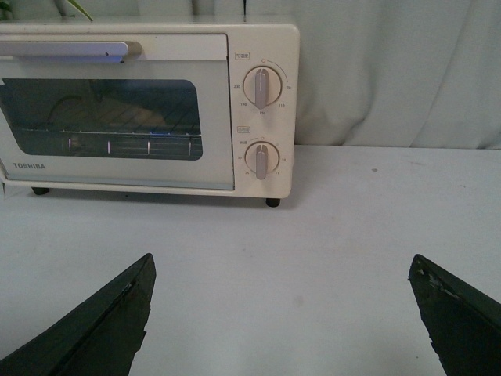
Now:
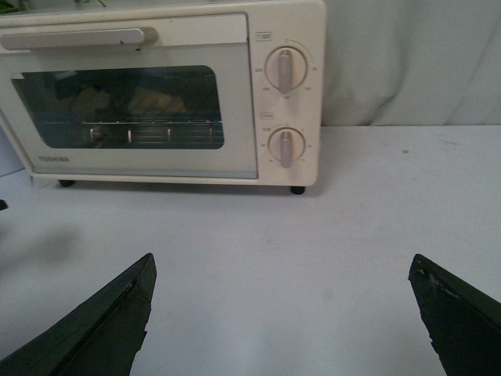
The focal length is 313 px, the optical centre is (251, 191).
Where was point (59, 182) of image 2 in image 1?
[33, 189]
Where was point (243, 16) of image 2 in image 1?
[223, 36]
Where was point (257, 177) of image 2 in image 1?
[233, 188]
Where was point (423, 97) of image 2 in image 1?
[391, 120]
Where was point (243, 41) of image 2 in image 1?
[223, 59]
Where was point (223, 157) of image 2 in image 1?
[201, 169]
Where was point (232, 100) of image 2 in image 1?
[211, 114]
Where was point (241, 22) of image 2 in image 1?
[221, 41]
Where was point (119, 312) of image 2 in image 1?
on the gripper
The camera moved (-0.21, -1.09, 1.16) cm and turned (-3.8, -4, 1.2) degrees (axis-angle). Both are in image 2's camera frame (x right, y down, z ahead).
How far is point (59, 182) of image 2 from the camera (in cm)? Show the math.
In image 1: (33, 189)
Lens distortion: small
Without the rotation = (33, 189) rotated by (3.8, 4, -1.2) degrees = (63, 173)
Shift in y = 173 − 182 = -9 px, too small to triangulate
Depth ≈ 42.4 cm
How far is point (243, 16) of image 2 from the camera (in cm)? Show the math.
In image 1: (223, 36)
Lens distortion: small
Without the rotation = (223, 36) rotated by (3.8, 4, -1.2) degrees = (241, 10)
Shift in y = 10 − 16 = -6 px, too small to triangulate
Depth ≈ 25.1 cm
